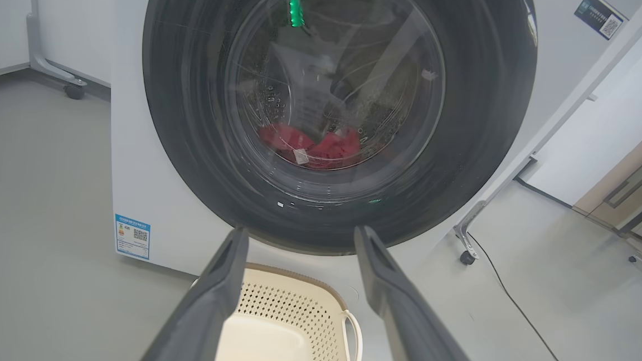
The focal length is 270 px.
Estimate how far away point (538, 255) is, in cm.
141.7
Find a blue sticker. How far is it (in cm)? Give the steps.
Position in the image: (131, 229)
Opposite edges: (116, 236), (149, 238)
Size in pixels = sqrt((149 - 116)**2 + (238 - 236)**2) = 33 px
Physical size ~ 6.2 cm
Distance = focal length * physical size / size in pixels = 270 * 6.2 / 33 = 50.7 cm
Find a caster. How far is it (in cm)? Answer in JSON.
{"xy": [74, 89], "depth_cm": 86.8}
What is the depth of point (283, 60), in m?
0.372
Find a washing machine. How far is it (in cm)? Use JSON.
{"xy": [326, 112], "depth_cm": 42.7}
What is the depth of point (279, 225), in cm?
40.3
